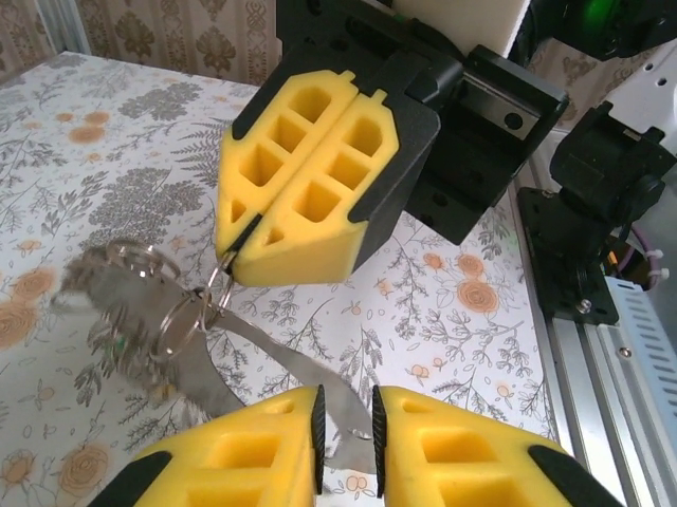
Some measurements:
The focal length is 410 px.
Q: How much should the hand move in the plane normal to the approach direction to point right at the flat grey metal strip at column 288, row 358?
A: 4.5 cm to the left, then 14.2 cm down.
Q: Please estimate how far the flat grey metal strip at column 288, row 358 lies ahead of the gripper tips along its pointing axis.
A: 18.4 cm.
